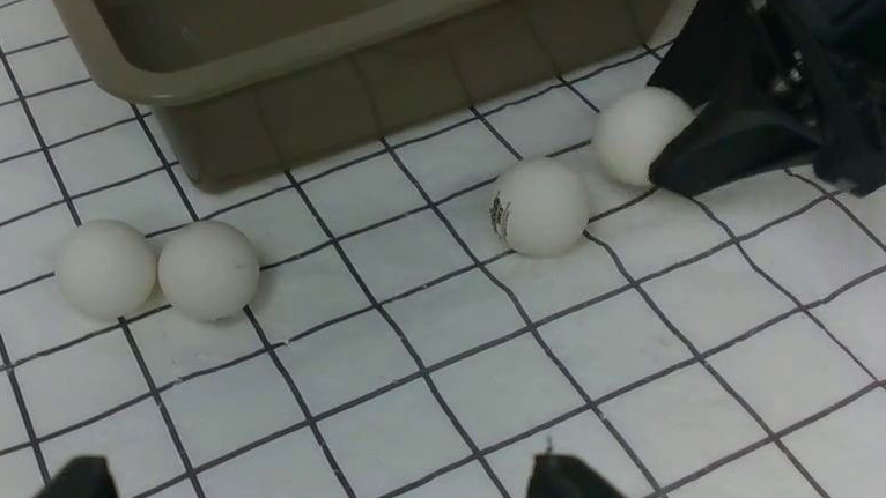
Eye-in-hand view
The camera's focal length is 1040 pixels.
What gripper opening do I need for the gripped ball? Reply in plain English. The gripped ball is approximately 3.0 cm in width.
